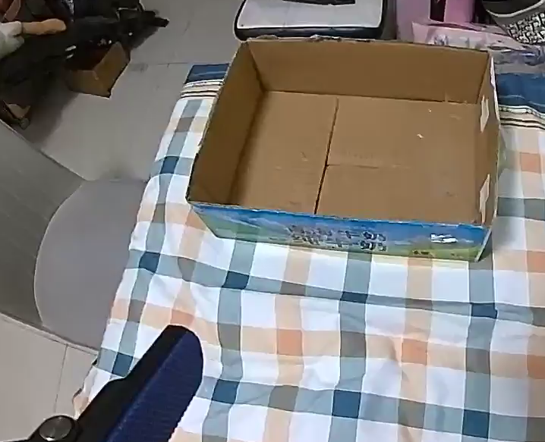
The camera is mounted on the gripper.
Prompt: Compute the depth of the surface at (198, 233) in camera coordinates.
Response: Looks like 62.6 centimeters.

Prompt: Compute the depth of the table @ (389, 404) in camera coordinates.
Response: Looks like 46.9 centimeters.

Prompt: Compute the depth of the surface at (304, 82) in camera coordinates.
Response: Looks like 66.7 centimeters.

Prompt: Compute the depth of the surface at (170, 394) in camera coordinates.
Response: Looks like 10.6 centimeters.

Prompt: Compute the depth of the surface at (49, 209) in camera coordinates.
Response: Looks like 111.6 centimeters.

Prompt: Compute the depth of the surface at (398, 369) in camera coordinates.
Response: Looks like 48.7 centimeters.

